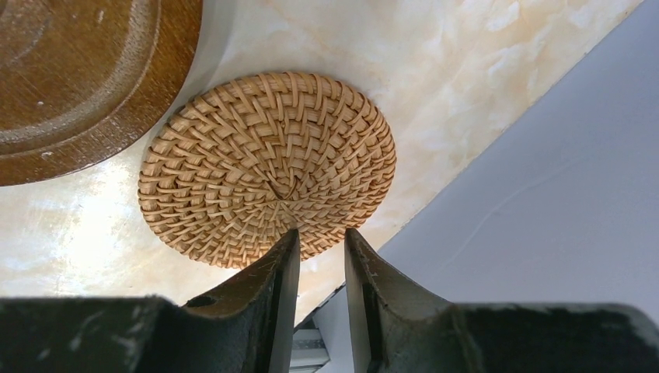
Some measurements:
From the camera, how far is the spot at column 46, row 214? I need it in meters. Answer in a sentence.
The spot at column 46, row 214 lies at roughly 0.109 meters from the camera.
Say the depth of the spot at column 142, row 57. I need it in meters. Answer in a sentence.
Looking through the camera, the spot at column 142, row 57 is about 0.078 meters away.
closer to camera: the spot at column 465, row 283 or the spot at column 74, row 260? Answer in a sentence.
Comparing the spot at column 465, row 283 and the spot at column 74, row 260, the smaller distance from the camera belongs to the spot at column 74, row 260.
what depth is the spot at column 322, row 180 at
I need it in meters. Answer in a sentence.
The spot at column 322, row 180 lies at roughly 0.133 meters from the camera.
Find the distance between the spot at column 366, row 123 and the camera. I need it in meters. Answer in a sentence.
The camera sees the spot at column 366, row 123 at a depth of 0.122 meters.
Can you tell if the spot at column 385, row 134 is more than 0.31 meters away from the camera? Yes or no?
no
